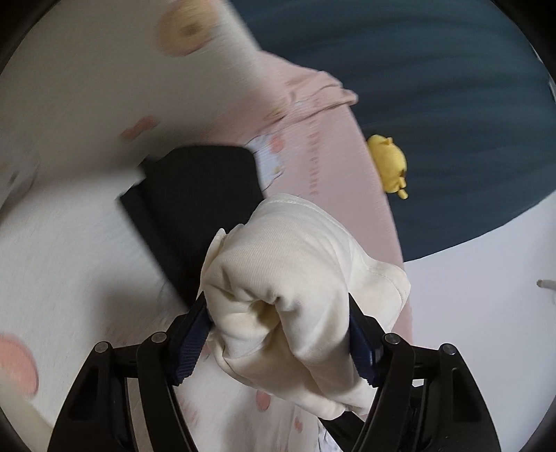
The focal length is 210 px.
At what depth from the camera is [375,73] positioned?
463 mm

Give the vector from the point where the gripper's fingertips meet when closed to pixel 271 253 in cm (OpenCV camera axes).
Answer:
(-0.1, -2.7, -4.8)

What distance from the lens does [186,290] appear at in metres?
0.231

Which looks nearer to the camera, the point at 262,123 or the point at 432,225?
the point at 262,123

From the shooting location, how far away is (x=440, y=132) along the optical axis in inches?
19.07

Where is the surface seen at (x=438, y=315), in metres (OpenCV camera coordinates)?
(0.659, 0.335, 0.638)

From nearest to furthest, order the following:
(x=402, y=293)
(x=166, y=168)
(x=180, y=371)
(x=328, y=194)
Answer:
(x=180, y=371)
(x=402, y=293)
(x=166, y=168)
(x=328, y=194)

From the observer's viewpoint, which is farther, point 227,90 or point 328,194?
point 328,194

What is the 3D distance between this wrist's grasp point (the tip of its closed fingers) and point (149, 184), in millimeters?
163

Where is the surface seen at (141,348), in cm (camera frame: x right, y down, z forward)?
(-5.2, 4.5, 6.2)

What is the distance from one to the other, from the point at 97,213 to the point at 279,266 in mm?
225

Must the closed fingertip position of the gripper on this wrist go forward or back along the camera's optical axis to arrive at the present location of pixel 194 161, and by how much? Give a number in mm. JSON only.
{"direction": "forward", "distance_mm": 90}

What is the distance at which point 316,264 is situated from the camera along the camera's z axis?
87 millimetres

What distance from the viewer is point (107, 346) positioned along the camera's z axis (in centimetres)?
6.1

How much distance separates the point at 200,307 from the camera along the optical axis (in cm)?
9.4

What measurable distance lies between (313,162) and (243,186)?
318mm

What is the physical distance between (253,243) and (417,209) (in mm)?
712

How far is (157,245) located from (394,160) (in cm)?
59.1

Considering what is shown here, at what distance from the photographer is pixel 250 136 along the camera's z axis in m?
0.445

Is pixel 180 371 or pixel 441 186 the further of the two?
pixel 441 186

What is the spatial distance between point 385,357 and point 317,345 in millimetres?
31

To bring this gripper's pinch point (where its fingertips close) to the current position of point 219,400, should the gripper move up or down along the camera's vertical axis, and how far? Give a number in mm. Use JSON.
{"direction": "down", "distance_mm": 199}

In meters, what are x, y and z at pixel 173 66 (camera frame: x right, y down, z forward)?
(-0.086, -0.140, 0.124)

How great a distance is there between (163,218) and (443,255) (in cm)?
84.0

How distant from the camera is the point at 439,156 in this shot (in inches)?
20.48

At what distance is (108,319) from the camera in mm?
152

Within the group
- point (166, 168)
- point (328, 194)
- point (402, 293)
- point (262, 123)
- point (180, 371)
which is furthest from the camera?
point (328, 194)
